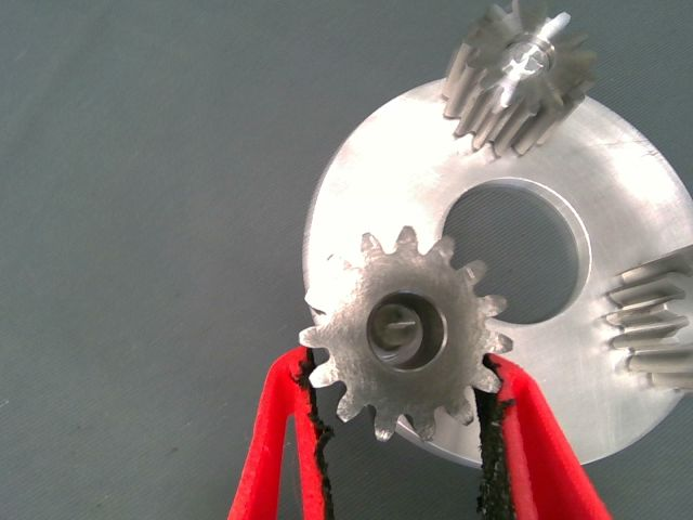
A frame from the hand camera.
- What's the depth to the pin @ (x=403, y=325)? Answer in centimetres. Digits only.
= 9
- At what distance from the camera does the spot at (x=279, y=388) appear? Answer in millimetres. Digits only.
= 77
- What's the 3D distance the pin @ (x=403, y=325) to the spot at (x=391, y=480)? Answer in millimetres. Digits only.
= 61
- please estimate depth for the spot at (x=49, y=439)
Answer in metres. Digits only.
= 0.12
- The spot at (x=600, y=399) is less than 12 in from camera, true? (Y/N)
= Y
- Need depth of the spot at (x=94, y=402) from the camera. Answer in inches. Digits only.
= 5
